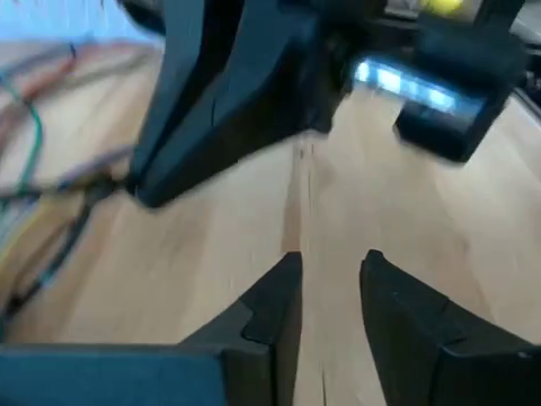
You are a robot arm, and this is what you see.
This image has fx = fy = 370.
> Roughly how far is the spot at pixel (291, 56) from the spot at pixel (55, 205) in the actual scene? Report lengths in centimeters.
13.3 centimeters.
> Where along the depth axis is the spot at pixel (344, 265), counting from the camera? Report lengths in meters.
0.172 meters.
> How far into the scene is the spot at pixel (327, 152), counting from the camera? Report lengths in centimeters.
24.4 centimeters.
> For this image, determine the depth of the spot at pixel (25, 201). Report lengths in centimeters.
17.8 centimeters.
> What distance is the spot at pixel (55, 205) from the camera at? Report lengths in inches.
7.0 inches.
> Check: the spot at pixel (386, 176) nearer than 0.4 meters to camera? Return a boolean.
True
